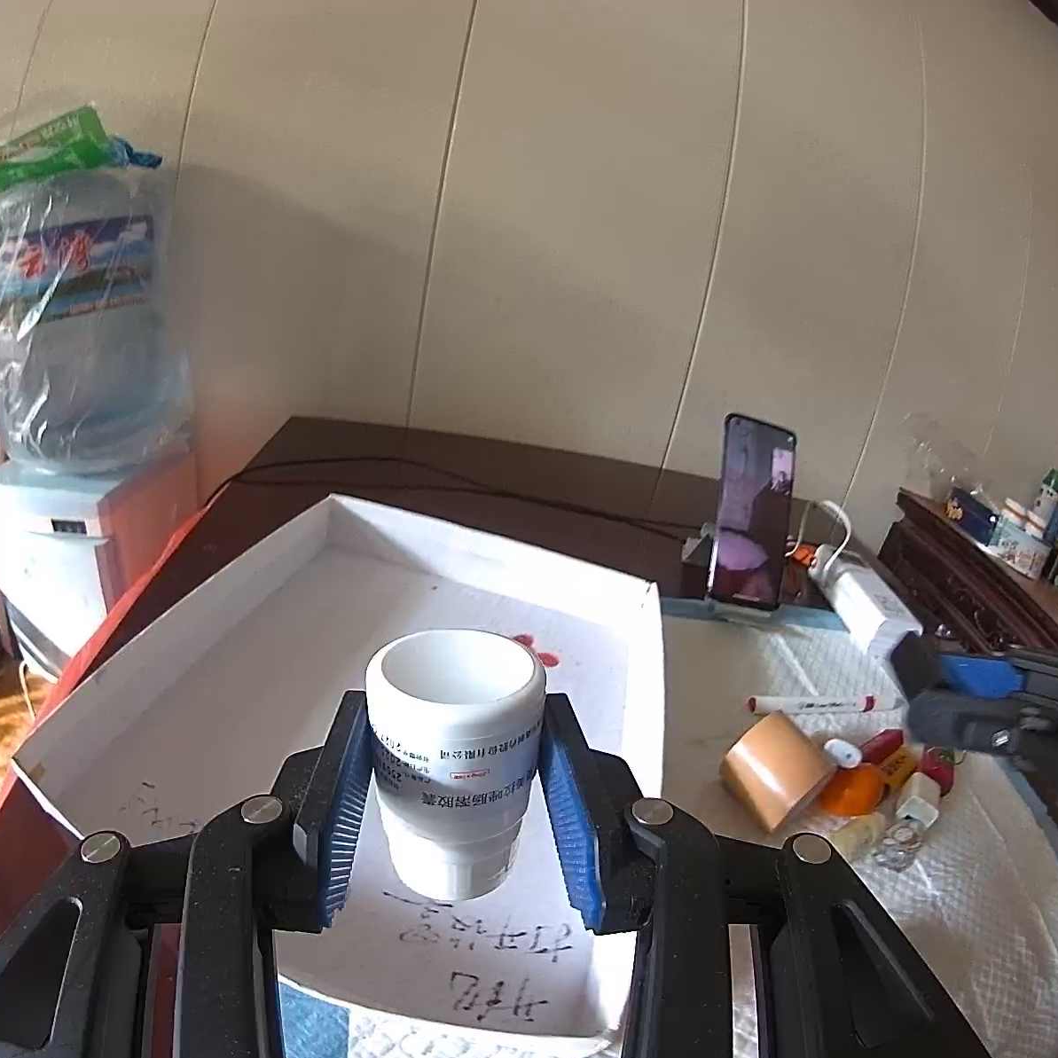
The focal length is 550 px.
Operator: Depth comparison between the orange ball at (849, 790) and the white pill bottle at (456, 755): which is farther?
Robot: the orange ball
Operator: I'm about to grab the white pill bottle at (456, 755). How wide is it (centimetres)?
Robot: around 3.1 centimetres
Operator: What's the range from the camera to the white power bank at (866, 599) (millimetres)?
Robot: around 403 millimetres
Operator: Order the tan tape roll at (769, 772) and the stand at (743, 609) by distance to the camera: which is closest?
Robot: the tan tape roll
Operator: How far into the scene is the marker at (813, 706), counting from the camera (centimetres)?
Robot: around 31.5 centimetres
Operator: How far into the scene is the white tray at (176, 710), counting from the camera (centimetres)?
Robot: around 24.9 centimetres
